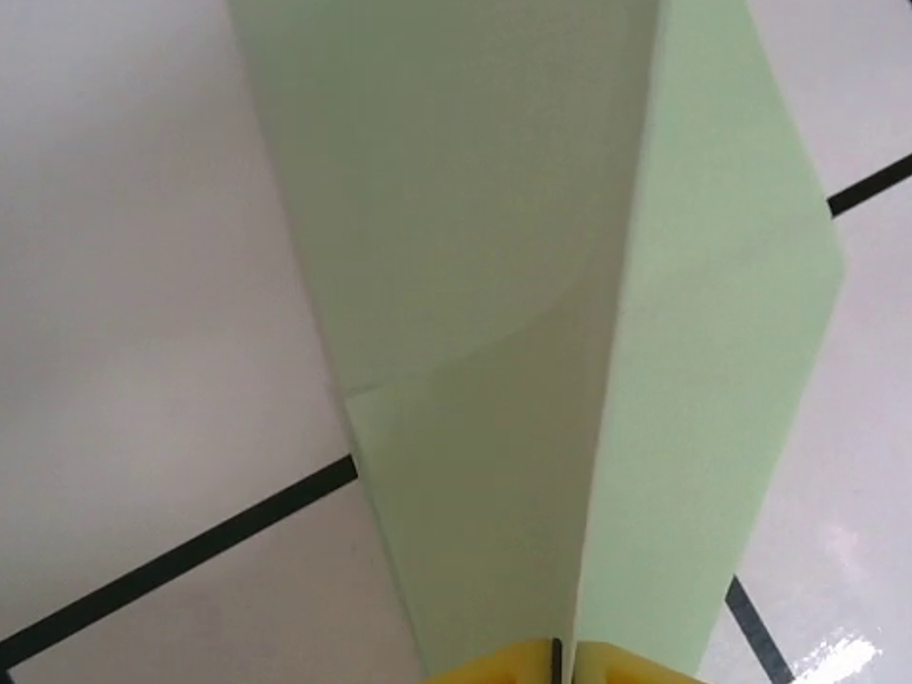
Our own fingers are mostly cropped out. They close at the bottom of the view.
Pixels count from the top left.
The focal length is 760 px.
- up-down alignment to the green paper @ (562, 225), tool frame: Up: 41 mm.
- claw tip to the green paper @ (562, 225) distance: 76 mm.
